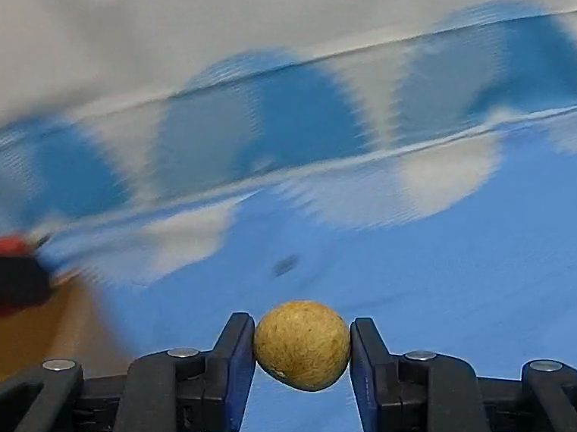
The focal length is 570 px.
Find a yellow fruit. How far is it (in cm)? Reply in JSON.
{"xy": [302, 341], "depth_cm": 13.7}
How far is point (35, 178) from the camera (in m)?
0.692
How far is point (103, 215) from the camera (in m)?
0.715
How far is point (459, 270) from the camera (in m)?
0.490
